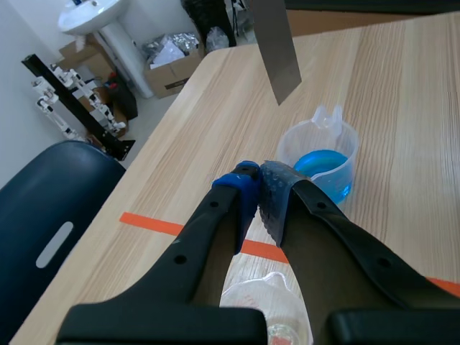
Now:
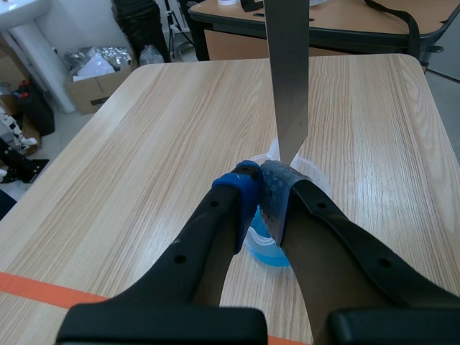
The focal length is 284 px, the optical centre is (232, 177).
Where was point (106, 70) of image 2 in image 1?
[177, 55]
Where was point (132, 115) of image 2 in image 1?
[206, 96]
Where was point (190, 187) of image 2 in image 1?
[253, 151]
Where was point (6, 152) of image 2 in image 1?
[104, 135]
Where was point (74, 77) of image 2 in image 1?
[151, 66]
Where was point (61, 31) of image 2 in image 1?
[138, 24]
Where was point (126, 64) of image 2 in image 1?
[194, 48]
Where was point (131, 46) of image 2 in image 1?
[198, 30]
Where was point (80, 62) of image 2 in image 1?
[155, 51]
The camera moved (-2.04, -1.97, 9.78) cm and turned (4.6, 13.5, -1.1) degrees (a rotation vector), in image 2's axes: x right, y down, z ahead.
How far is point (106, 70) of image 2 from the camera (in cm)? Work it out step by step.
In image 1: (177, 55)
Lens distortion: small
Corrected for the turn = (177, 55) rotated by (-4.6, -13.5, 1.1) degrees = (108, 71)
Disparity in x = 108 - 106 = 2 px, too small to triangulate
Depth ≈ 201.3 cm
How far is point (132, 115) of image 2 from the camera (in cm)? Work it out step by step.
In image 1: (206, 96)
Lens distortion: small
Corrected for the turn = (206, 96) rotated by (-4.6, -13.5, 1.1) degrees = (138, 116)
Disparity in x = 138 - 132 = 6 px, too small to triangulate
Depth ≈ 54.5 cm
